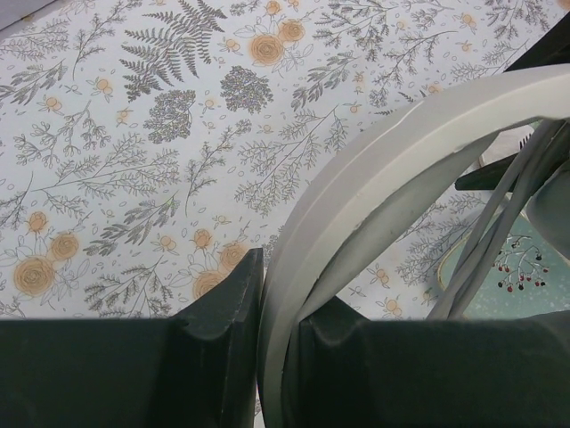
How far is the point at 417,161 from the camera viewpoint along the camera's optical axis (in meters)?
0.079

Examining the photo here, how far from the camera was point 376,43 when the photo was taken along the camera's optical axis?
1.428ft

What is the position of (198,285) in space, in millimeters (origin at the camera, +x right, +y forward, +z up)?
(-85, 371, -73)

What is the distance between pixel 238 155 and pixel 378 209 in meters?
0.324

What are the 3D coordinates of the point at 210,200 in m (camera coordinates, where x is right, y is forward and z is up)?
(-0.074, 0.386, 0.019)

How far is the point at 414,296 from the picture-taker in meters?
0.392

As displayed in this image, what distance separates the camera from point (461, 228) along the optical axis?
0.409 meters

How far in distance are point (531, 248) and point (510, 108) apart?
0.408m

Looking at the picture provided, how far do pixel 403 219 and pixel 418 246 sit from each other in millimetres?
337

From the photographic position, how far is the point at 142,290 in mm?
365

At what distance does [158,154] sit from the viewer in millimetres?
388

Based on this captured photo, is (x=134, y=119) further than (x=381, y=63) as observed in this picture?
No

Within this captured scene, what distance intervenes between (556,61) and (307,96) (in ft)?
0.832

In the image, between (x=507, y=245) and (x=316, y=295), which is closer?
(x=316, y=295)

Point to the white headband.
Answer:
(374, 169)

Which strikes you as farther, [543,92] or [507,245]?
[507,245]

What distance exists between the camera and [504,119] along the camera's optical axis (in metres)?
0.074

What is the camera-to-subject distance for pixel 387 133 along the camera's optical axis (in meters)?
0.088
